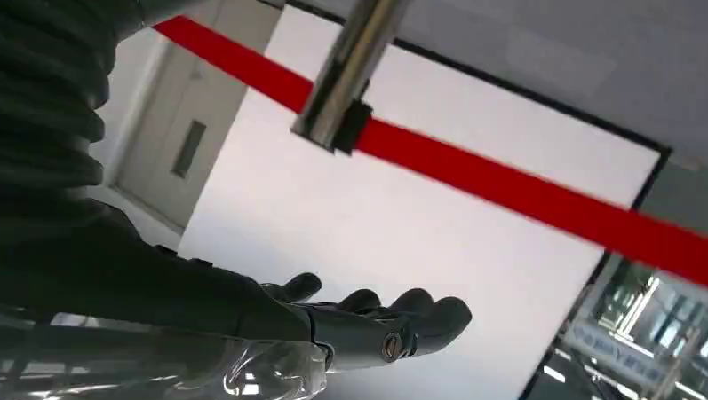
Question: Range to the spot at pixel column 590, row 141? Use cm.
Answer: 251

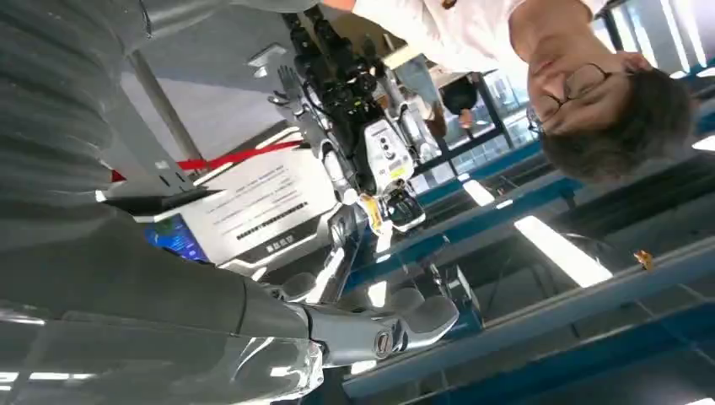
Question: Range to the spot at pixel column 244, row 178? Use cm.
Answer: 799

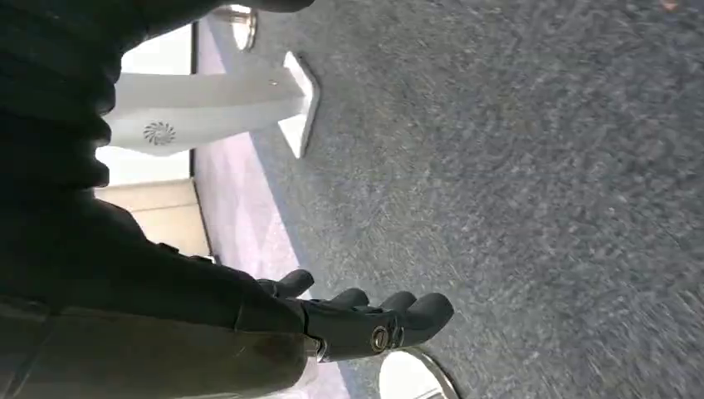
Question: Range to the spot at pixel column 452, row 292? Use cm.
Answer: 89

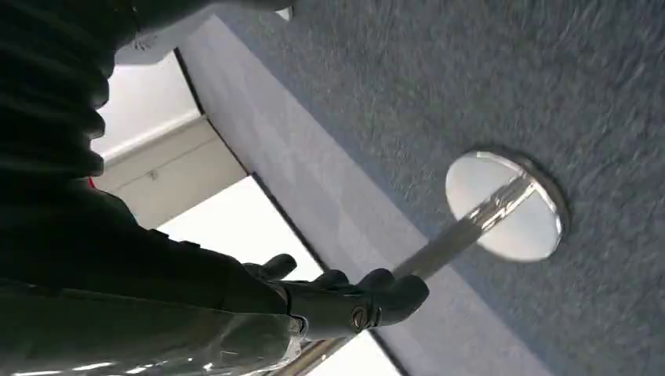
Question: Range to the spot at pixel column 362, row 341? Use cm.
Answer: 294

